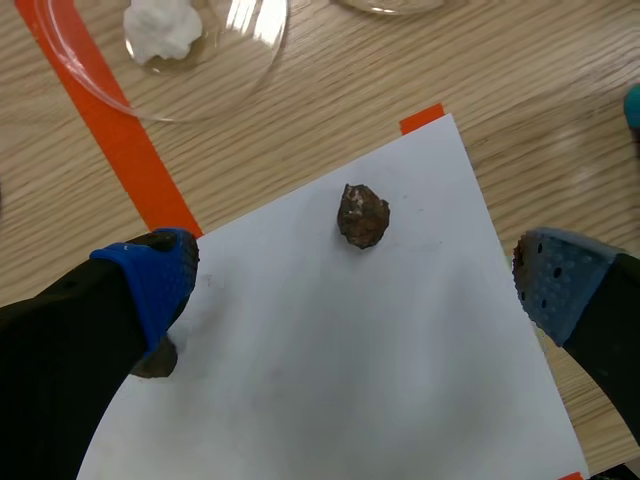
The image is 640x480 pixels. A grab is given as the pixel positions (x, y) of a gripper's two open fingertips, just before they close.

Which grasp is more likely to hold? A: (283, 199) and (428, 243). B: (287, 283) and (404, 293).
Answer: A

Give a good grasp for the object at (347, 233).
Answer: [[323, 251], [397, 174]]

